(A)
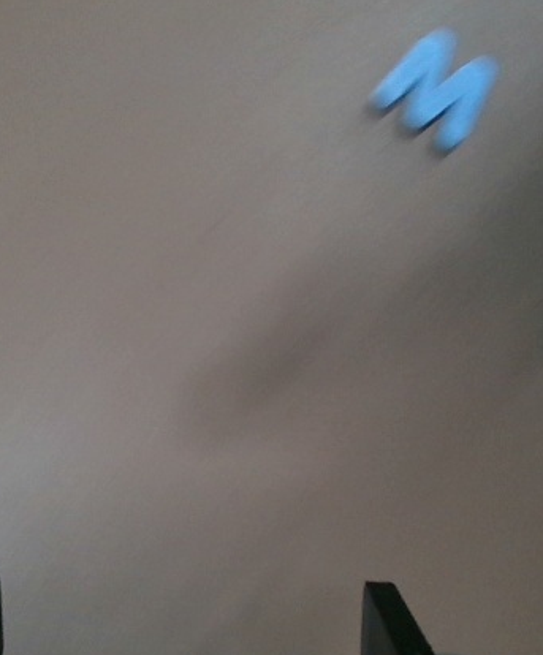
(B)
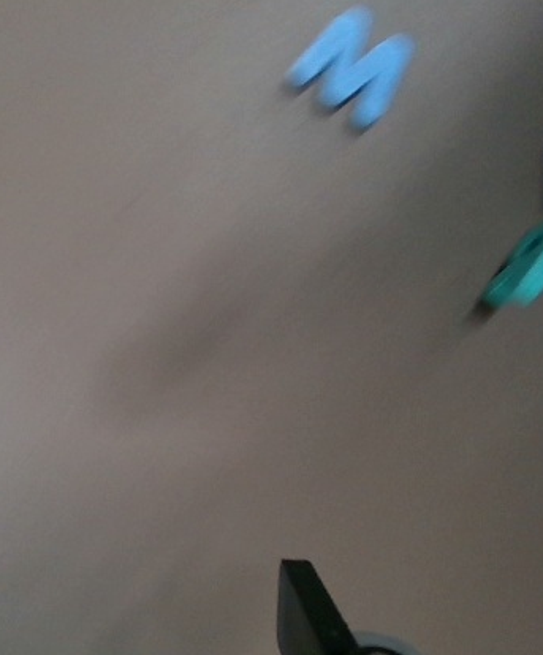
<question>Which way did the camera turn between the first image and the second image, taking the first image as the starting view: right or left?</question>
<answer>right</answer>
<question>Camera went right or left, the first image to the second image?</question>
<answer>right</answer>
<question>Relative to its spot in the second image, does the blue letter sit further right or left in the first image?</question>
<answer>right</answer>
